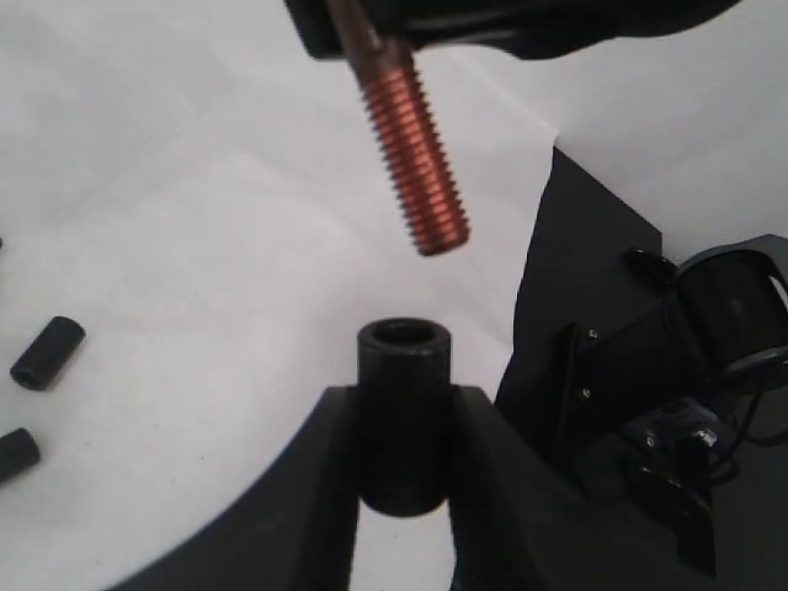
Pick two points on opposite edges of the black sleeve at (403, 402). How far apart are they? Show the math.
Actual size ≈ 3.6 cm
Edges: (403, 318), (403, 516)
Apparent size = 516 − 318 = 198 px
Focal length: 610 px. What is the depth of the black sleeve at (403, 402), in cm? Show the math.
Depth = focal length × actual size ÷ apparent size = 610 × 3.6 ÷ 198 = 11.1 cm
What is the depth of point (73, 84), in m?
0.399
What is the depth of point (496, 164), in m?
0.625
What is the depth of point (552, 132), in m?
0.715
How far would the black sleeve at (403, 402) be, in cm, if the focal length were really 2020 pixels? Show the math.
Depth = focal length × actual size ÷ apparent size = 2020 × 3.6 ÷ 198 = 36.7 cm
